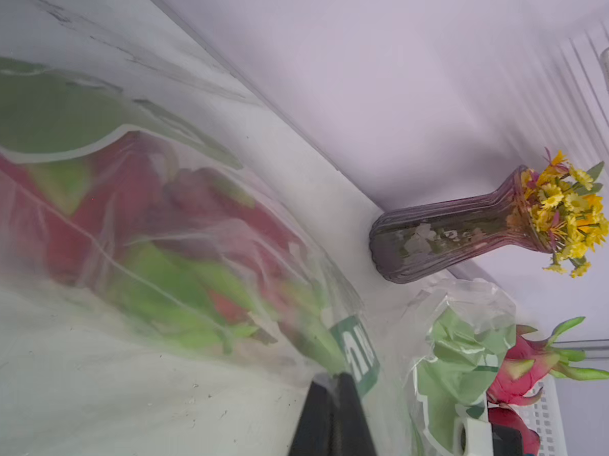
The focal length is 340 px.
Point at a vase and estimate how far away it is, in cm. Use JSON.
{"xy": [426, 237], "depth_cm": 44.2}
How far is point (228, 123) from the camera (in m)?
0.392
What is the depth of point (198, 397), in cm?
28.8
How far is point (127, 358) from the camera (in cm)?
26.2
